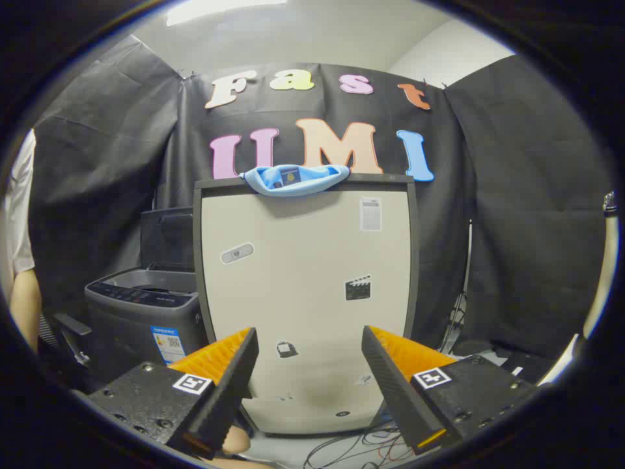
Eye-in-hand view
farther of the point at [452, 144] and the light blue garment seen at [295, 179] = the point at [452, 144]
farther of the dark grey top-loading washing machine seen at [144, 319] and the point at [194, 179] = the point at [194, 179]
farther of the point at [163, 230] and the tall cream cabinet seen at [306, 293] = the point at [163, 230]
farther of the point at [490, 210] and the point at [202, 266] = the point at [490, 210]
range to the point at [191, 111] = 772 millimetres
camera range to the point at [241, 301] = 321 millimetres
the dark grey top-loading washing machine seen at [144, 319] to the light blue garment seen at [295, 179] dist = 422 millimetres
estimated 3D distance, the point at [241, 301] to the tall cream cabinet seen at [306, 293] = 109 millimetres
